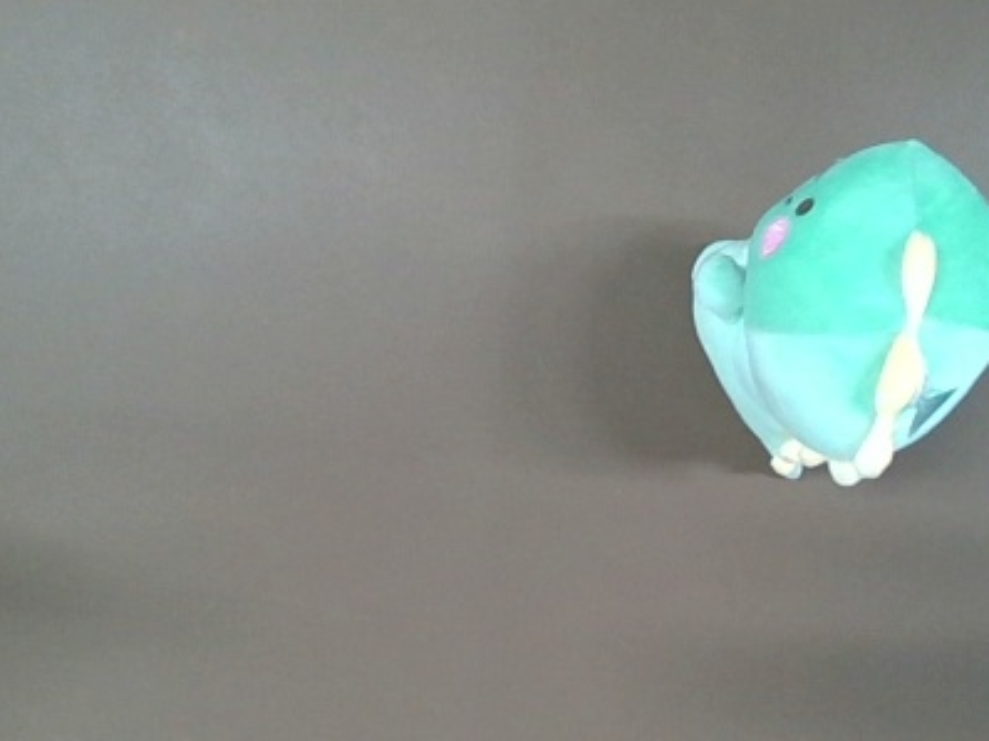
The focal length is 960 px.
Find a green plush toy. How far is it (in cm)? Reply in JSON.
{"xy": [848, 325], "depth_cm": 36.1}
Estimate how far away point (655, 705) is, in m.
0.579
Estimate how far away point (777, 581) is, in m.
0.561
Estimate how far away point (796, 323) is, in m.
0.371
